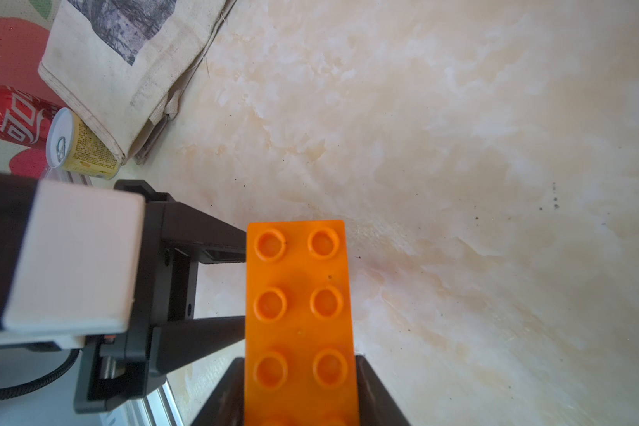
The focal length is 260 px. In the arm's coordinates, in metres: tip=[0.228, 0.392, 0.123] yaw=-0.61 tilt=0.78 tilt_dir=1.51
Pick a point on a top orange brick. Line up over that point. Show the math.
Top orange brick: pixel (300, 322)
Where the gripper would land: (296, 373)
Gap right in the picture ≈ 0.009 m
Gap up in the picture ≈ 0.020 m
Picture right, in the arm's axes = (cos(yaw), sin(yaw)) = (cos(-0.61), sin(-0.61)) = (0.820, -0.573)
Picture up, in the arm's axes = (-sin(yaw), cos(yaw)) = (0.573, 0.820)
Move = gap right * picture right + gap up * picture up = 0.009 * (0.820, -0.573) + 0.020 * (0.573, 0.820) = (0.019, 0.011) m
Target = tip + move = (0.228, 0.392) + (0.019, 0.011) = (0.247, 0.403) m
Length of the move = sqrt(0.019^2 + 0.011^2) = 0.022 m
Lined up already (within 0.02 m)? 0.022 >= 0.02, so no
